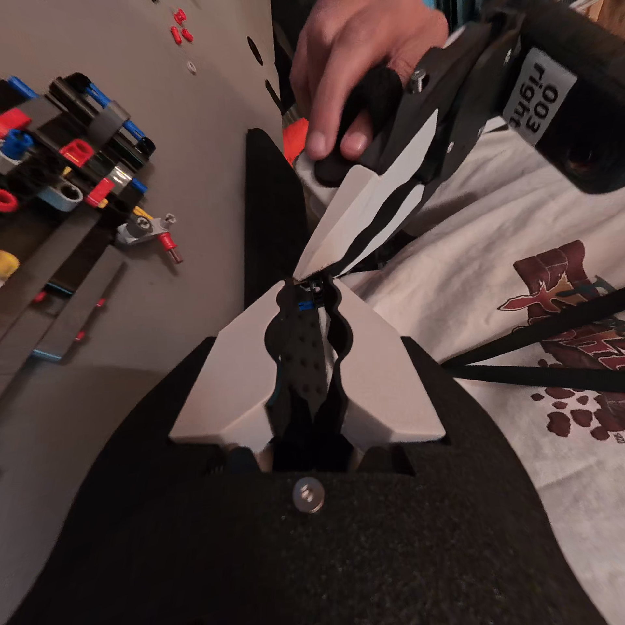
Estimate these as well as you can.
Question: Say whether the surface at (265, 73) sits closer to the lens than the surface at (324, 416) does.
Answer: no

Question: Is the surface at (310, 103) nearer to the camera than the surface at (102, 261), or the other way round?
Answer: the surface at (102, 261)

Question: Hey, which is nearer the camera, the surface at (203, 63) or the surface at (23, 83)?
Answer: the surface at (23, 83)

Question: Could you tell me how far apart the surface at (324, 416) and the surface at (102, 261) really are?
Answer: approx. 18.9cm

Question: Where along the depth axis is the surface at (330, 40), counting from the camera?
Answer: approx. 13.3cm

